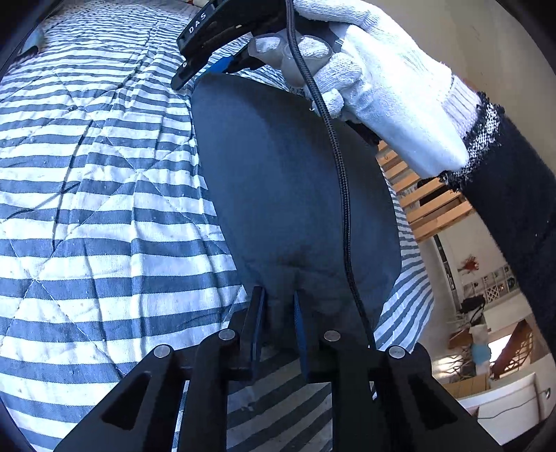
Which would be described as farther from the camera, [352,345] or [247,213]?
[247,213]

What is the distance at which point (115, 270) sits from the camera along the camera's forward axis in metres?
0.094

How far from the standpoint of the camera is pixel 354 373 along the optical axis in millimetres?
53

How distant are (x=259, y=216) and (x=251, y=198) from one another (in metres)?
0.014

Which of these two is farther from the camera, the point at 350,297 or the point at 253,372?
the point at 350,297

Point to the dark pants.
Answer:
(288, 195)

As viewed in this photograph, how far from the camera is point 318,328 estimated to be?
3.16 inches

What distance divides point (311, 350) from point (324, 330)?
0.012 metres

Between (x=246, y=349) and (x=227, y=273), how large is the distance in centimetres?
7.6

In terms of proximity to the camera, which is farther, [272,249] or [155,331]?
[272,249]

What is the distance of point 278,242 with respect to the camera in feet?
0.454

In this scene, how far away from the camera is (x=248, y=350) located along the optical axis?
6.7cm

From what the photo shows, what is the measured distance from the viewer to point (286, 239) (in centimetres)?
14.0

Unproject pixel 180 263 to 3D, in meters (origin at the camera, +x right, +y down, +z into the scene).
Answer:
(-0.063, 0.018, 0.122)

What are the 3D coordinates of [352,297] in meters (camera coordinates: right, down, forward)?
(0.059, 0.051, 0.159)

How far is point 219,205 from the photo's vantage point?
13.7cm

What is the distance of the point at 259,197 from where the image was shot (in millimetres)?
140

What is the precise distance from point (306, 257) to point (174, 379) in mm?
112

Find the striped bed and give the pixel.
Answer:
(97,216)
